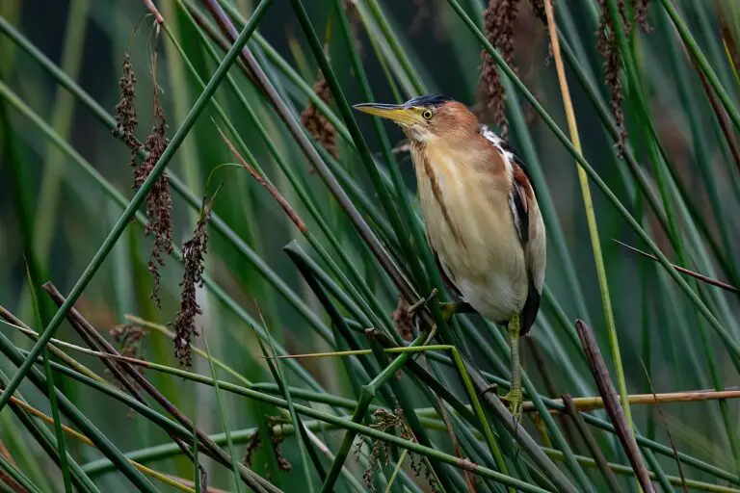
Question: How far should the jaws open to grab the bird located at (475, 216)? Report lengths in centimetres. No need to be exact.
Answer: 9 cm

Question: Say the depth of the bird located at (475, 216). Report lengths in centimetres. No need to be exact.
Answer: 120 cm

